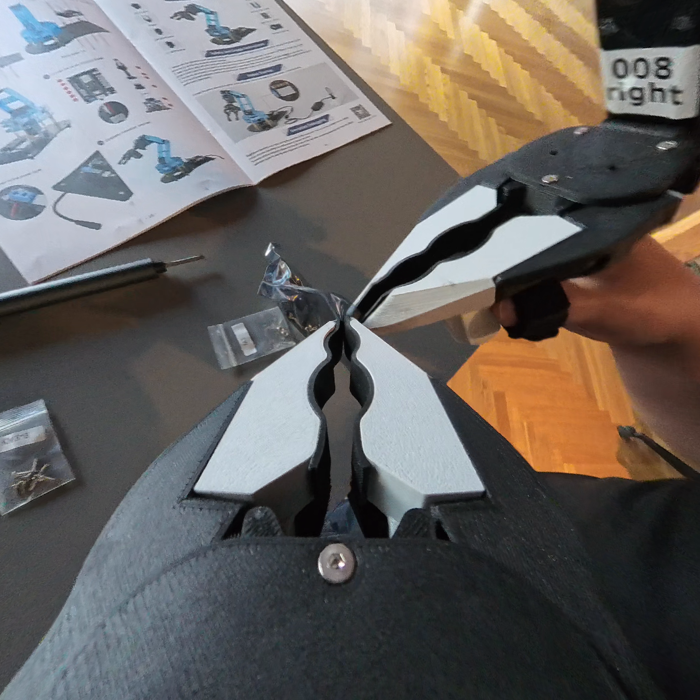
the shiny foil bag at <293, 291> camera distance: 6.2 inches
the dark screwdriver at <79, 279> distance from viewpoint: 9.0 inches
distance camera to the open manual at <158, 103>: 11.9 inches
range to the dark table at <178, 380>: 9.4 inches
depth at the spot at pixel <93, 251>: 9.9 inches
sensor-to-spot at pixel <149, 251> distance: 10.4 inches
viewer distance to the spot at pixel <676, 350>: 7.2 inches
